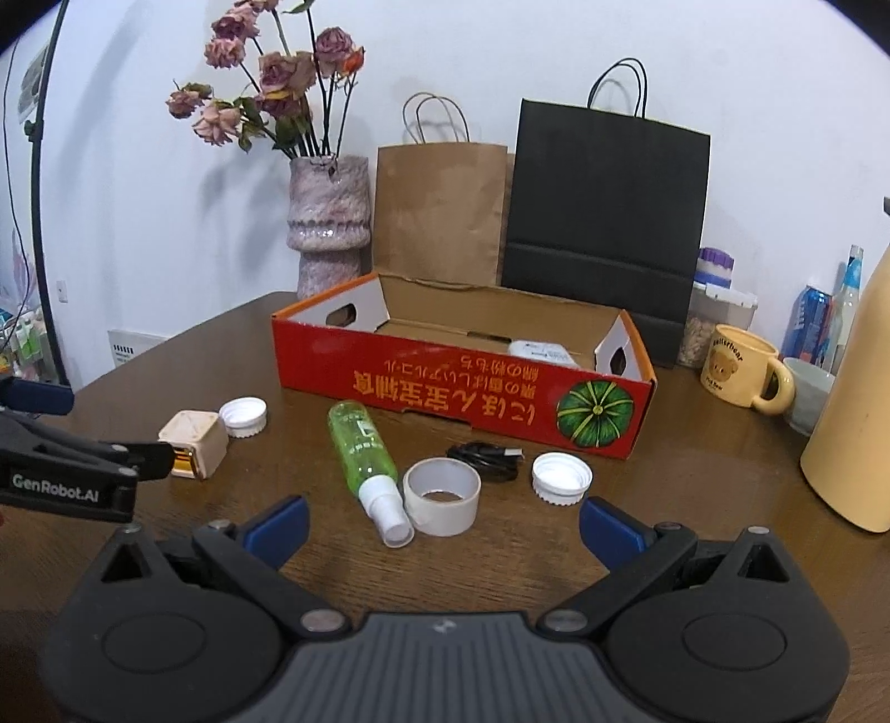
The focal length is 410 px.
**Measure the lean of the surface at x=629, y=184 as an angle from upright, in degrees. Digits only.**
2

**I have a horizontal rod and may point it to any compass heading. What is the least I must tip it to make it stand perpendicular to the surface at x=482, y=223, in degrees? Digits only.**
10

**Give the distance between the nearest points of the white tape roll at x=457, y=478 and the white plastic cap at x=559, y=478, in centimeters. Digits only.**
4.4

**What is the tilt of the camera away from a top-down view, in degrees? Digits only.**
67

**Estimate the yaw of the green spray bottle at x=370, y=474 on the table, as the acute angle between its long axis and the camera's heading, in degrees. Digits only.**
27

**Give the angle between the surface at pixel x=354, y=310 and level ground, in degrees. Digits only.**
78

